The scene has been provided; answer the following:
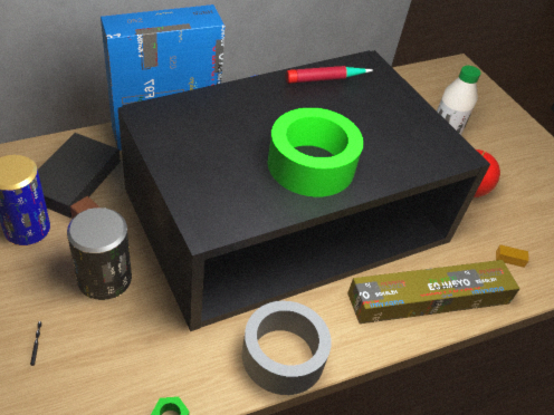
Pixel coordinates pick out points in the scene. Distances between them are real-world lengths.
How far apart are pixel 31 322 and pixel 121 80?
14.76 inches

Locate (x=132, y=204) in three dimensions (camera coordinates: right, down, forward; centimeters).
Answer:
(-22.0, -0.5, 92.5)

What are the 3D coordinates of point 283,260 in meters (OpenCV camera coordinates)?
(0.008, 0.074, 0.869)

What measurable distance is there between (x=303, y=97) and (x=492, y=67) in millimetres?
2013

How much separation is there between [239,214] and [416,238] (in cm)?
32.3

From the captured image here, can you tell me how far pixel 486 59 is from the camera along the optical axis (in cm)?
270.3

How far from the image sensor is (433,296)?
83.1cm

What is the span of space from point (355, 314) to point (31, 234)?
18.06 inches

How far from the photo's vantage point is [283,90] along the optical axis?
2.936 ft

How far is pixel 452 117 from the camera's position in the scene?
1.04m

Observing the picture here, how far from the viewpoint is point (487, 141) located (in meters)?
1.12

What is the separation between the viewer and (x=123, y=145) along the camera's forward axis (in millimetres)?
864

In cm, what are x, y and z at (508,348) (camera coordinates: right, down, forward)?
(62.3, 38.3, 173.2)

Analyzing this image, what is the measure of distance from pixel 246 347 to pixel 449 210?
1.208 ft

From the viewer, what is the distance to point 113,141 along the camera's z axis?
3.335 ft

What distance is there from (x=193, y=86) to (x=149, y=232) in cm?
25.1

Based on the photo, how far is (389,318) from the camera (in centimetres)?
83.7

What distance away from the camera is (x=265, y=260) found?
34.07 inches
